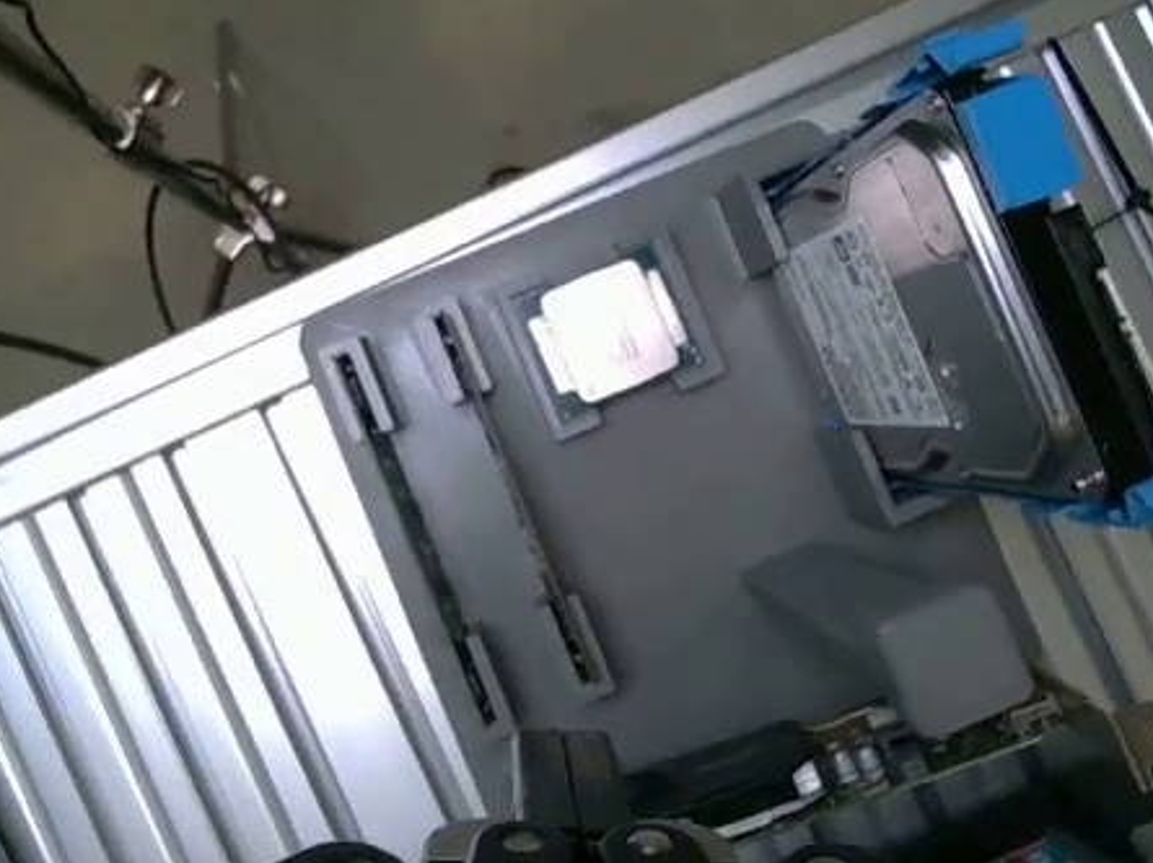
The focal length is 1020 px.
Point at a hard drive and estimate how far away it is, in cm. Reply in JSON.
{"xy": [967, 335], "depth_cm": 24.3}
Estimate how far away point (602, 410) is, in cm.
36.6
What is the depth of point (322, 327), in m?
0.370
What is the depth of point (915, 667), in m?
0.229
